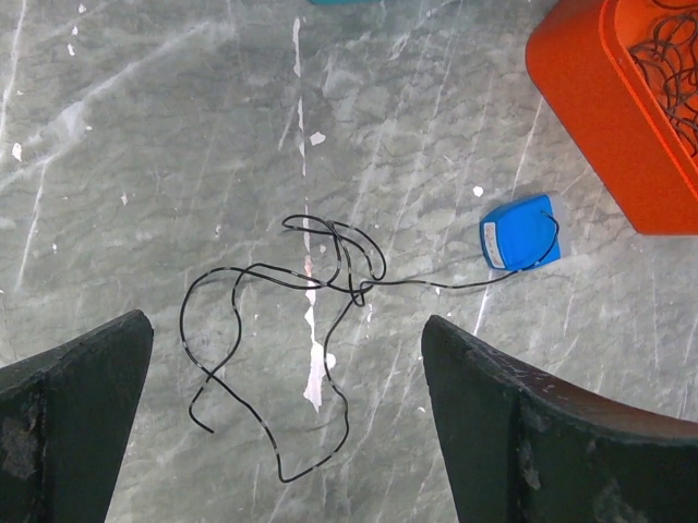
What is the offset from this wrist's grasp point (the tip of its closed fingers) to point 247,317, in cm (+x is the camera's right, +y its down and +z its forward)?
(-3.4, 1.1, 9.8)

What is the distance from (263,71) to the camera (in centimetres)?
24.2

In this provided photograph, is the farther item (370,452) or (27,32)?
(370,452)

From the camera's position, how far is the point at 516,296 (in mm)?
326

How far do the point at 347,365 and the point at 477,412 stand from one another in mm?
174

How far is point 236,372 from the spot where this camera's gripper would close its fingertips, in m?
0.11

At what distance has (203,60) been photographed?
0.749ft

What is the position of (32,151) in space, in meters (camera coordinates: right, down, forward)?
(-0.142, -0.049, 0.198)

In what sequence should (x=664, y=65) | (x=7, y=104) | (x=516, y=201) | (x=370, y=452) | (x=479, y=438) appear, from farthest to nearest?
(x=664, y=65), (x=516, y=201), (x=370, y=452), (x=7, y=104), (x=479, y=438)

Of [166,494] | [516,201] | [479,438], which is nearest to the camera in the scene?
[479,438]

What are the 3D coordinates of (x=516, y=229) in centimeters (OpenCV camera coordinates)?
(10.1, -1.9, 29.6)

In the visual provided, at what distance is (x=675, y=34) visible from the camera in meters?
0.37

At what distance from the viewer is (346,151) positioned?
0.27m

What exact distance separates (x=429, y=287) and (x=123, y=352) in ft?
0.68

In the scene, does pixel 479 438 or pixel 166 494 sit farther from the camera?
pixel 166 494

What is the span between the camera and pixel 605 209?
1.173ft

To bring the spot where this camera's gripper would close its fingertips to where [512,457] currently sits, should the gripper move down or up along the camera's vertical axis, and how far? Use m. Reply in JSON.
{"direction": "down", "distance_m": 0.017}

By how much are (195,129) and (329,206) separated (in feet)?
0.27

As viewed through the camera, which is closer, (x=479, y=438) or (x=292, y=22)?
(x=479, y=438)

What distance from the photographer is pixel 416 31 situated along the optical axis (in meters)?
0.28

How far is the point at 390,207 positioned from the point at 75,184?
167 mm

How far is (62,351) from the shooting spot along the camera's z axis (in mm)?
98

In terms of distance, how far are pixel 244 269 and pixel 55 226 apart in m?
0.09

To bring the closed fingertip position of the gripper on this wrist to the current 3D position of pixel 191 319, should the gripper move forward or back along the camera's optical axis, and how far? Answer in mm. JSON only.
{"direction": "forward", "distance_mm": 85}

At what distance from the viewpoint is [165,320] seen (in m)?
0.23

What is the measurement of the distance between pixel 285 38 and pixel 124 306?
0.16 m

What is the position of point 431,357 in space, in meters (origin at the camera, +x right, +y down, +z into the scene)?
(0.023, 0.028, 0.138)
